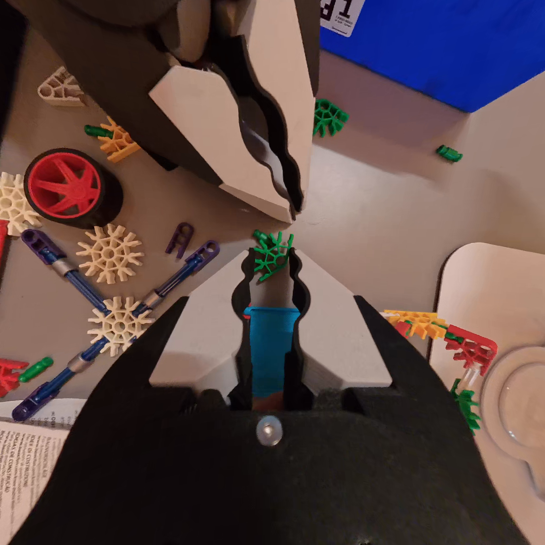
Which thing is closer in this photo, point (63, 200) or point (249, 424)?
point (249, 424)

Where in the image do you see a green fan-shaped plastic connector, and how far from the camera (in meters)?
(272, 256), 0.150 meters

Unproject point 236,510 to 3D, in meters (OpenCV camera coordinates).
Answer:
(-0.006, 0.041, 0.039)

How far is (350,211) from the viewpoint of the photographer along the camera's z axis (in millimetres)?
167

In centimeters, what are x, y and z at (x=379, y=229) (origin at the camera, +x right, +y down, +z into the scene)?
(7.9, -3.2, 16.9)

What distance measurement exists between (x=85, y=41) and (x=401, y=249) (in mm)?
189

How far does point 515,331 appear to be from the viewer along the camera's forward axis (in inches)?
6.96

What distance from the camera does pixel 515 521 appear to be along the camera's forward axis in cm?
17.6

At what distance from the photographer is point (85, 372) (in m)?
0.148

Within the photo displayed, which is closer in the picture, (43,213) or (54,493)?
(54,493)

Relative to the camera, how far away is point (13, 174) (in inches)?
5.65

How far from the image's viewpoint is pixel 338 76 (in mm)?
166

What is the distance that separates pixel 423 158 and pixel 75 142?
0.795ft

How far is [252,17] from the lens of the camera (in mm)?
79

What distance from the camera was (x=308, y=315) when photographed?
3.33 inches

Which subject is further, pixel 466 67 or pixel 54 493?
pixel 466 67

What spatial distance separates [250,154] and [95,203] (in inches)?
3.82

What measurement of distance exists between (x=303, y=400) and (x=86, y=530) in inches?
5.34
